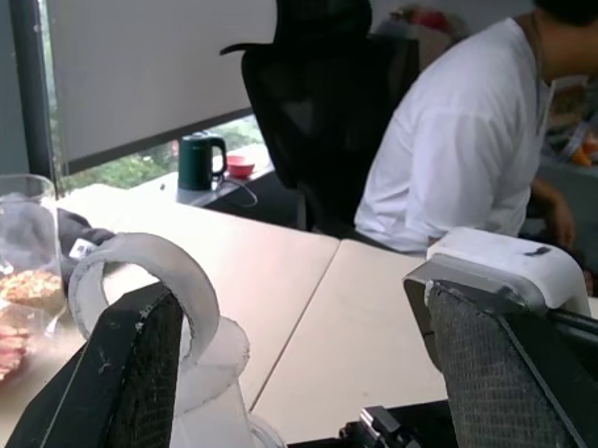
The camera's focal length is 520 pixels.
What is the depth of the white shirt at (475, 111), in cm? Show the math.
Actual size: about 39.2 cm
Edges: (433, 238), (505, 21)
Size in the image = sqrt((505 - 433)^2 + (238 - 21)^2) = 229 px
Distance from the camera = focal length * actual size / size in the image = 520 * 39.2 / 229 = 89.0 cm
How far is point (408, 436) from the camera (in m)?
0.144
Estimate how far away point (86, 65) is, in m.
0.935
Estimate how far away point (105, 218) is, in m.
0.663
